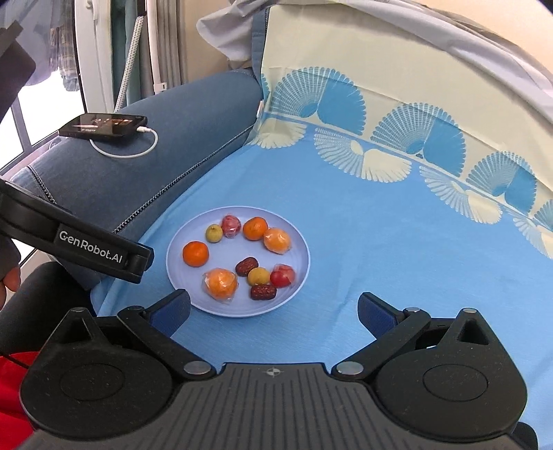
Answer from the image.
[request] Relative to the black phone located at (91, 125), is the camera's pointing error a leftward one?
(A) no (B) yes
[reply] (A)
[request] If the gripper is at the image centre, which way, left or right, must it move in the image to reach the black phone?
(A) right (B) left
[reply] (B)
